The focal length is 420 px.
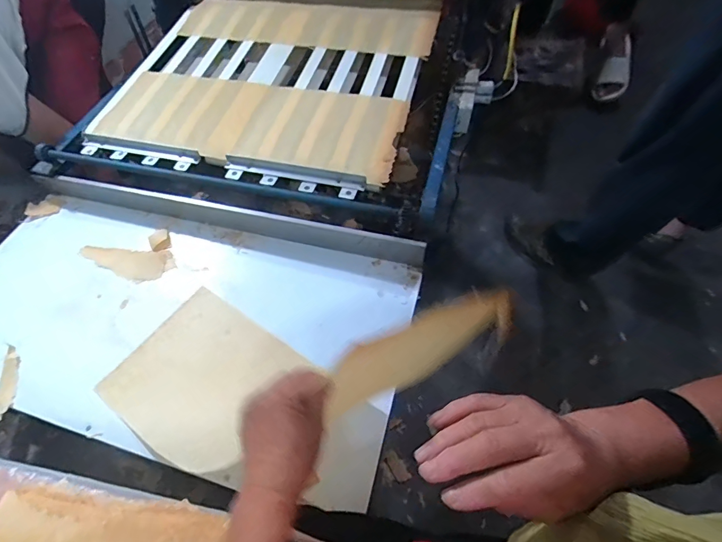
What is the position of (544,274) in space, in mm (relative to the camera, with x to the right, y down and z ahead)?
(515, 9, 1231)

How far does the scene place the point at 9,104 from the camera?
90.5 cm

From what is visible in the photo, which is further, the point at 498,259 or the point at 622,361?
the point at 498,259

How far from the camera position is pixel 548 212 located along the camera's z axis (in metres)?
1.443

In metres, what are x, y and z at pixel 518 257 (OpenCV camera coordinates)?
(0.463, -0.041, 1.285)

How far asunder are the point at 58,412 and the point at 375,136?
76.7 centimetres

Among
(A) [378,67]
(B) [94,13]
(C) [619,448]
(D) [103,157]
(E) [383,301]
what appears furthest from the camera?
(B) [94,13]

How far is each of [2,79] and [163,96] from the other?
35.5 cm

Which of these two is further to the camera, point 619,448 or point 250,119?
point 250,119

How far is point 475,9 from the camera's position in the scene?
1.174 meters

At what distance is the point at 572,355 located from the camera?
45.02 inches

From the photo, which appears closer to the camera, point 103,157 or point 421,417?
point 103,157

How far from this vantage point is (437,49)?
1.075 m

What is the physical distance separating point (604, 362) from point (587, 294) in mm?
191

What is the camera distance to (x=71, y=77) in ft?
3.409

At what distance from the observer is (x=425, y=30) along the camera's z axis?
1.042m

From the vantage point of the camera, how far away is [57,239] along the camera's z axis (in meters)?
0.875

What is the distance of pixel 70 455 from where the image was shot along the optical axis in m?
0.963

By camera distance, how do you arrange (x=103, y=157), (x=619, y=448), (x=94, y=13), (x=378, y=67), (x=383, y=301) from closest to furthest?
1. (x=619, y=448)
2. (x=383, y=301)
3. (x=103, y=157)
4. (x=378, y=67)
5. (x=94, y=13)

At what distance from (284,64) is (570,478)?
1.049 meters

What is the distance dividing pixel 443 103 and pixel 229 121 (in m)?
0.524

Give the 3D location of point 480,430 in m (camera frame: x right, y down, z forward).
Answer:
(0.077, 0.105, 0.281)

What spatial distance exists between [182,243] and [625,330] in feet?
3.720
